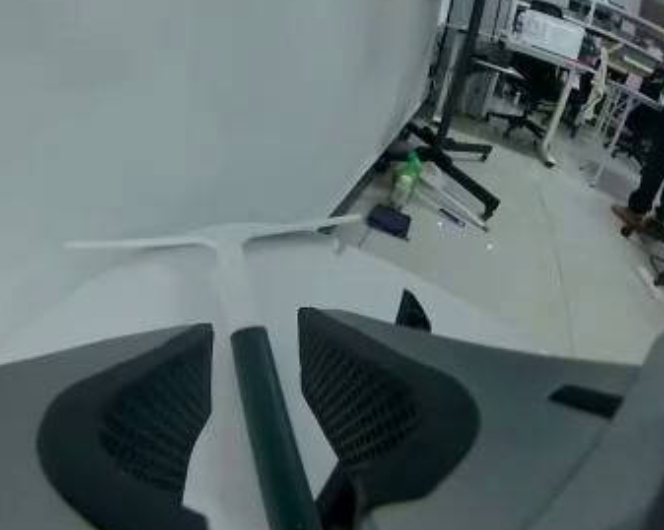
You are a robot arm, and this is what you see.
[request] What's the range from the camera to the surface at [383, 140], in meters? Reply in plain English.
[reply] From where the picture was taken, the surface at [383, 140] is about 1.204 meters away.
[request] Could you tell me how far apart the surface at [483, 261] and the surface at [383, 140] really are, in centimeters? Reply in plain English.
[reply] The Euclidean distance from the surface at [483, 261] to the surface at [383, 140] measures 61.7 centimeters.
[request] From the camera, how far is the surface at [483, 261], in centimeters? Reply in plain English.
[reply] The distance from the camera to the surface at [483, 261] is 114.3 centimeters.
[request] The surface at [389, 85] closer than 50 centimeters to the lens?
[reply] Nope
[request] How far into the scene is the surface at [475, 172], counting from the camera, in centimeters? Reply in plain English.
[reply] In camera coordinates, the surface at [475, 172] has a depth of 163.0 centimeters.
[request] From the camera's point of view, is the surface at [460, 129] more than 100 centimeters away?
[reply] Yep
